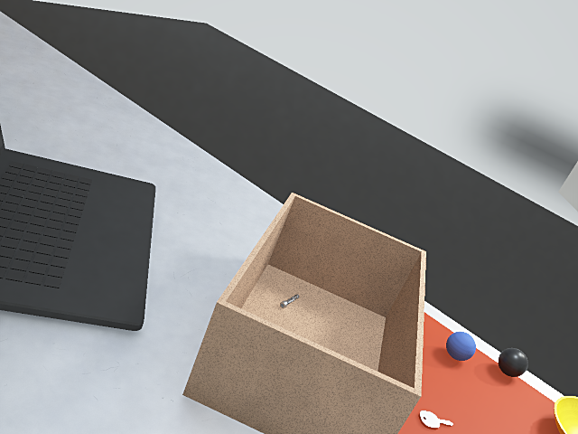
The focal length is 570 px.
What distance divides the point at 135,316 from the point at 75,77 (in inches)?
30.38

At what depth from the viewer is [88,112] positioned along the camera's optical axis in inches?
42.34

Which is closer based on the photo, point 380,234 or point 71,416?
point 71,416

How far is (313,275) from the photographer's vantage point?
0.82 m

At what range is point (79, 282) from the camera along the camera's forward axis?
25.06 inches

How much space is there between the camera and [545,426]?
729 millimetres

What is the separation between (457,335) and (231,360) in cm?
37.6

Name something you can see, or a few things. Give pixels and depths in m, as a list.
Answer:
- key (432, 420): 0.657 m
- laptop (73, 241): 0.697 m
- ball (461, 345): 0.767 m

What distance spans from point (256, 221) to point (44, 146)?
0.36m

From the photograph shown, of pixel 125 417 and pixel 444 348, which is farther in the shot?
pixel 444 348

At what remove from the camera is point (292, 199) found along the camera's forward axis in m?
0.76

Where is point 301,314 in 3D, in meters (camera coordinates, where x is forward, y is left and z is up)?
(0.749, -0.016, -0.128)

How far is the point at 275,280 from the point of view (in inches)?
31.36

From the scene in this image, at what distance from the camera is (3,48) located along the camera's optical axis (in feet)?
3.96

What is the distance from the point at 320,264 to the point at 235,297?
24.2 cm

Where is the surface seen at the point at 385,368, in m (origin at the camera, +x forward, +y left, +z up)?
(0.665, -0.113, -0.178)

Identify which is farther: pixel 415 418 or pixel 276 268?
pixel 276 268

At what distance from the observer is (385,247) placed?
773 millimetres
